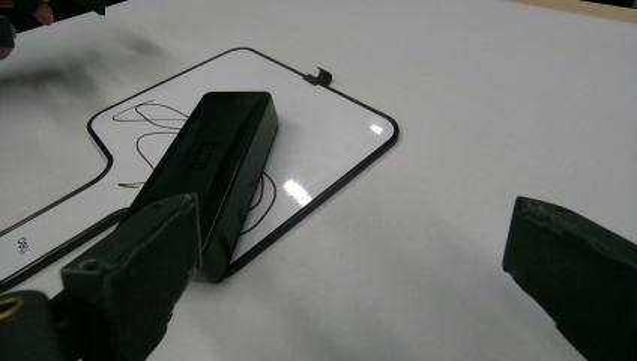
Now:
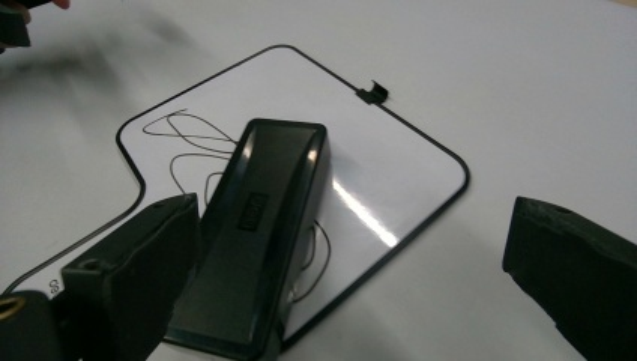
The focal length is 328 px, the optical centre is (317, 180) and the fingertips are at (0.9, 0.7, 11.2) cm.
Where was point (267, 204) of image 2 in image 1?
[216, 150]
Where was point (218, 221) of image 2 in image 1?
[172, 166]
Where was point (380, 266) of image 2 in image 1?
[318, 205]
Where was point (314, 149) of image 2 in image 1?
[259, 109]
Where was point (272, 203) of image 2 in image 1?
[220, 149]
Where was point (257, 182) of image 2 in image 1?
[208, 135]
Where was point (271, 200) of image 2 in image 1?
[219, 147]
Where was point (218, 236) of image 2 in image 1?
[172, 175]
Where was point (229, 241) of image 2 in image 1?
[181, 177]
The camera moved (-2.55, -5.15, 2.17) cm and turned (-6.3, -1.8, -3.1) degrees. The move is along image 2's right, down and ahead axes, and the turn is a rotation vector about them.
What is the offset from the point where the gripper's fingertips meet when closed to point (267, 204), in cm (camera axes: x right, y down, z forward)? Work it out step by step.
Match in image 1: (216, 150)
Lens distortion: small
With the camera's turn undone = (216, 150) rotated by (6.3, 1.8, 3.1) degrees = (228, 108)
Parallax in y = 108 - 204 = -96 px
Pixels from centre = 108 - 180 = -72 px
Depth = (focal length · move down - pixels from centre · move ahead) / parallax = (328 · (-5.15) - (-72) · 2.17) / (-96) = (-1689.2 - (-156.24)) / (-96) = -1532.96 / (-96) = 16.0 cm
Right of the camera = (x - centre x) · depth / focal length = (267 - 317) · 16.0 / 328 = -2.4 cm
Down from the camera = (y - centre y) · depth / focal length = (204 - 180) · 16.0 / 328 = 1.2 cm
From the fingertips = (right, down, depth) - fingertips = (-2.4, 1.2, 16.0) - (0.9, 0.7, 11.2) = (-3.3, 0.5, 4.8) cm
Between the fingers? no
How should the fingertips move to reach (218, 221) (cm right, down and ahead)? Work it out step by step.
Match in image 1: (172, 166)
Lens distortion: small
With the camera's turn undone = (172, 166) rotated by (6.3, 1.8, 3.1) degrees = (184, 122)
Parallax in y = 122 - 221 = -99 px
Pixels from centre = 122 - 180 = -58 px
Depth = (focal length · move down - pixels from centre · move ahead) / parallax = (328 · (-5.15) - (-58) · 2.17) / (-99) = (-1689.2 - (-125.86)) / (-99) = -1563.34 / (-99) = 15.8 cm
Right of the camera = (x - centre x) · depth / focal length = (218 - 317) · 15.8 / 328 = -4.8 cm
Down from the camera = (y - centre y) · depth / focal length = (221 - 180) · 15.8 / 328 = 2.0 cm
From the fingertips = (right, down, depth) - fingertips = (-4.8, 2.0, 15.8) - (0.9, 0.7, 11.2) = (-5.7, 1.3, 4.6) cm
Between the fingers? no
